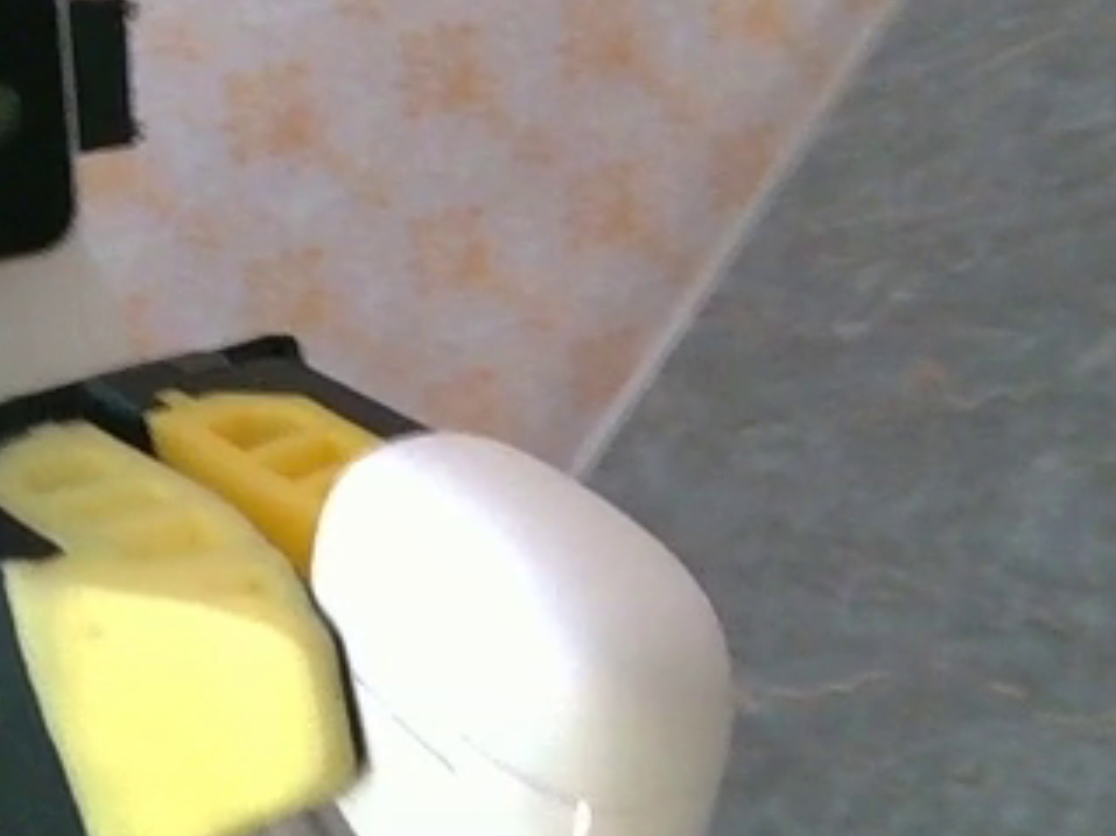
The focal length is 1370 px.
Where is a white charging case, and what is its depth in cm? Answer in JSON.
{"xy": [537, 655], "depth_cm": 10.5}
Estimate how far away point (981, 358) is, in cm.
53.5
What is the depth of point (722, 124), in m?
0.787
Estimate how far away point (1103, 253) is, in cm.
51.5
